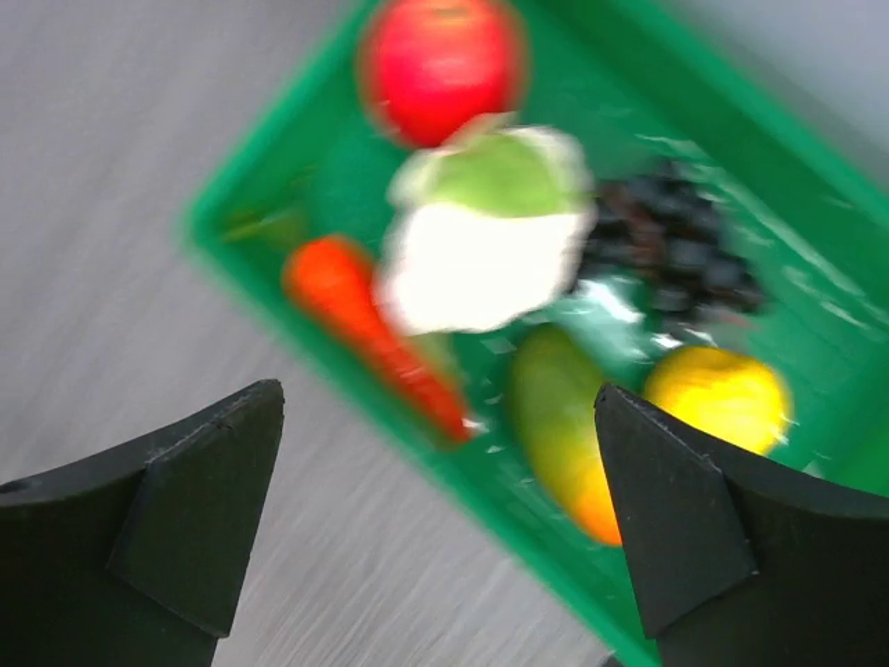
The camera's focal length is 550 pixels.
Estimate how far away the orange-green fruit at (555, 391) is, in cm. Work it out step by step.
True size ≈ 10.4 cm
Endpoints: (549, 324), (567, 513)
Size in the image = sqrt((567 - 549)^2 + (513 - 324)^2) = 190 px
Distance from the camera = focal length * true size / size in the image = 550 * 10.4 / 190 = 30.1 cm
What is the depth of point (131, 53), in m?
0.356
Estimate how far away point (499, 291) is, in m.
0.241
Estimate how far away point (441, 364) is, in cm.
31.7
